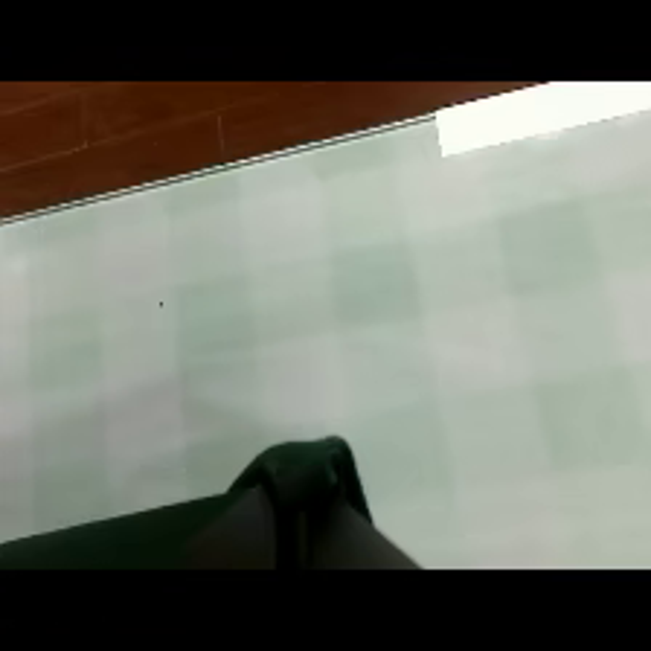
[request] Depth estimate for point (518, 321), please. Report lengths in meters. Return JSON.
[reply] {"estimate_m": 0.301}
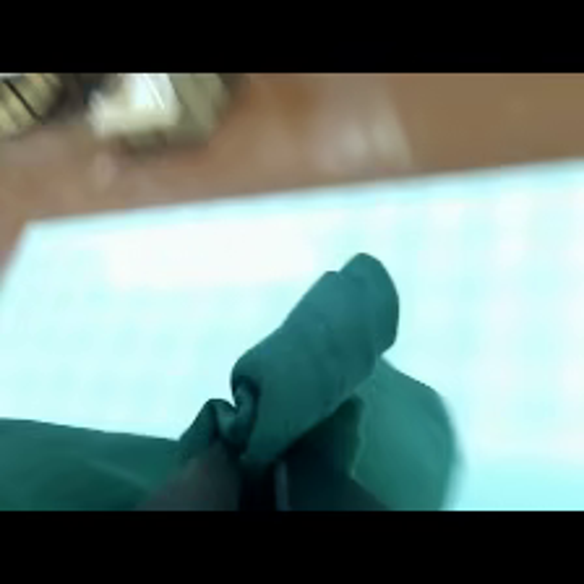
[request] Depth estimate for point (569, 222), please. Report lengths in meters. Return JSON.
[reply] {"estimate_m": 0.636}
